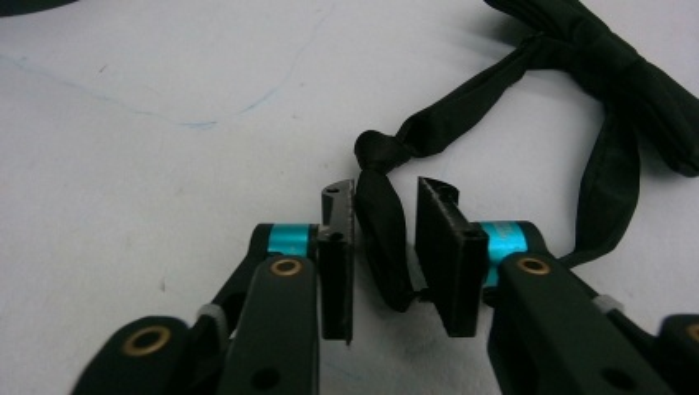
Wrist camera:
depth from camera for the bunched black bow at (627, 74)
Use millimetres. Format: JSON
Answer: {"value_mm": 119}
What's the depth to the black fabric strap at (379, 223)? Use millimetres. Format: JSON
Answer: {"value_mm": 93}
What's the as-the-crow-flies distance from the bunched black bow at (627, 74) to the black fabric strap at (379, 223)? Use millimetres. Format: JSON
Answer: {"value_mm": 101}
